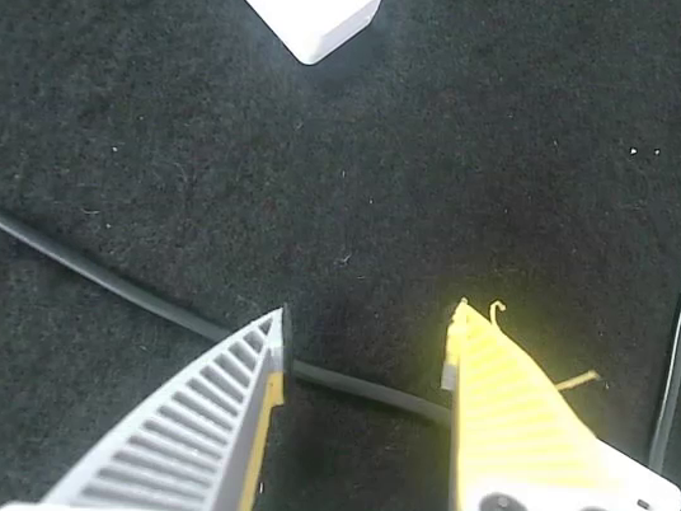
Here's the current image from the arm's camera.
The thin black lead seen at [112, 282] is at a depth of 143 millimetres.
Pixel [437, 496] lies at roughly 153 millimetres from the camera.
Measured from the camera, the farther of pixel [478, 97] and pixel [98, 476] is pixel [478, 97].
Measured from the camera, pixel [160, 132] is 153 millimetres away.
